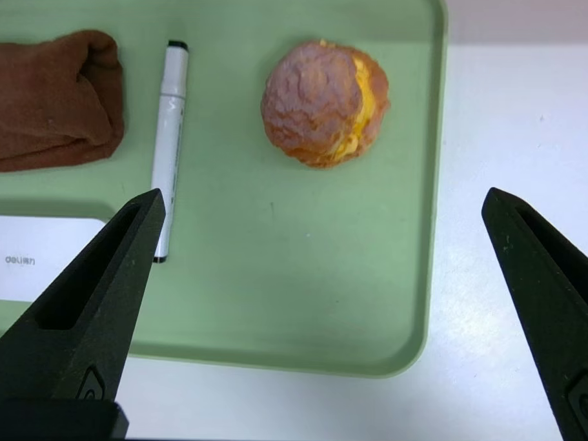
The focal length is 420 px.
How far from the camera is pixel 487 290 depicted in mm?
282

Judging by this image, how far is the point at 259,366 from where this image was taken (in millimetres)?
302

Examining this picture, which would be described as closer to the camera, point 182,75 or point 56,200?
point 182,75

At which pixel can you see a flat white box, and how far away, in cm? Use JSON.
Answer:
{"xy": [17, 256], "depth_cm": 28.2}

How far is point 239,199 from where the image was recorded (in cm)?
29.3

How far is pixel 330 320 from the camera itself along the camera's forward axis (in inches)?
11.61

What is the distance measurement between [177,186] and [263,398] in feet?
0.55

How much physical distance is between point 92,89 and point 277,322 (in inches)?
7.63

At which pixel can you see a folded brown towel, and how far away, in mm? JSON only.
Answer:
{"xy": [11, 101], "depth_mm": 237}

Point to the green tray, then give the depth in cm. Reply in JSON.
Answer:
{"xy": [321, 296], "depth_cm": 29.4}

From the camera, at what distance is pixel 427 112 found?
0.897 ft

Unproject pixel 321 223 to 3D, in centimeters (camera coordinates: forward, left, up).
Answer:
(28.9, -1.9, -0.2)

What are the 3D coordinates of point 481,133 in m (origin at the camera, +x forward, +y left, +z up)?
(0.273, -0.121, 0.057)

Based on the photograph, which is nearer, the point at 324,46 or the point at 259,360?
the point at 324,46

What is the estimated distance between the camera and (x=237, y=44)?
0.926 ft

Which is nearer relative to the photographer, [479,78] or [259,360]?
[479,78]

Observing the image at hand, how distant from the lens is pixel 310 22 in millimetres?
275

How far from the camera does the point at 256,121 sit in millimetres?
286

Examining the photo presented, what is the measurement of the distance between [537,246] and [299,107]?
0.16 metres

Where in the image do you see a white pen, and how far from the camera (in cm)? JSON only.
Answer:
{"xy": [170, 133], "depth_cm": 28.2}

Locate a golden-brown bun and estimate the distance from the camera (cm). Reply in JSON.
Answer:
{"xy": [325, 102], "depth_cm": 22.5}

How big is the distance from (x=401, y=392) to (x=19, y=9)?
387mm
